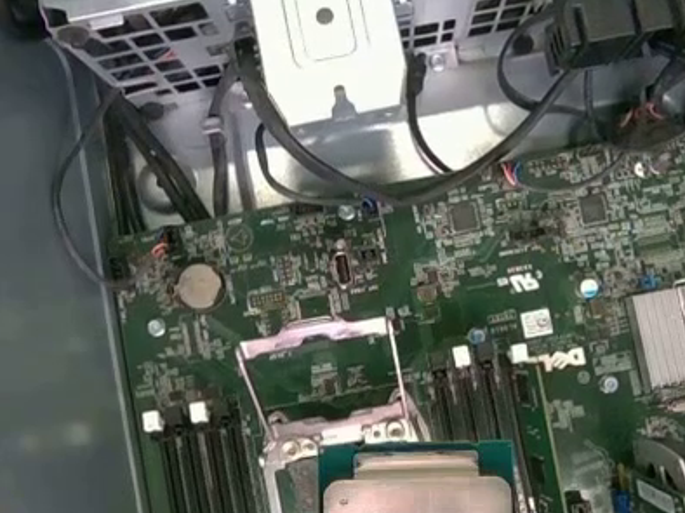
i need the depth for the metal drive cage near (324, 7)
0.240 meters
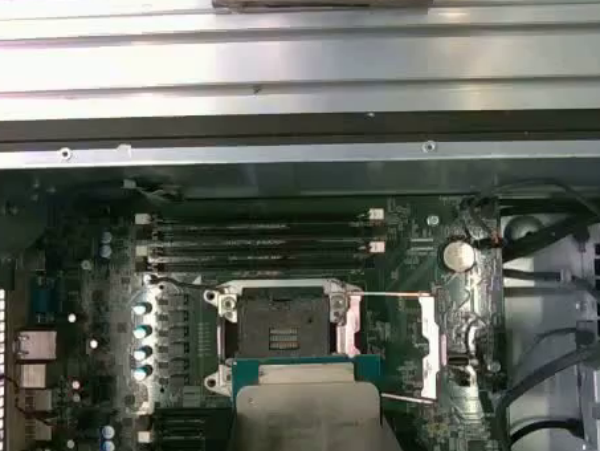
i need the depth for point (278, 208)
0.344 meters
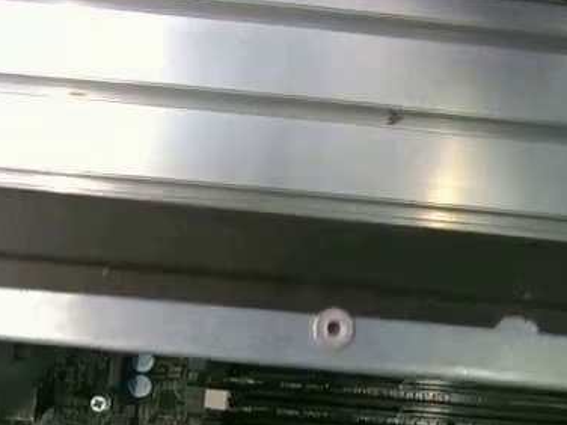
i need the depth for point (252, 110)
0.258 meters
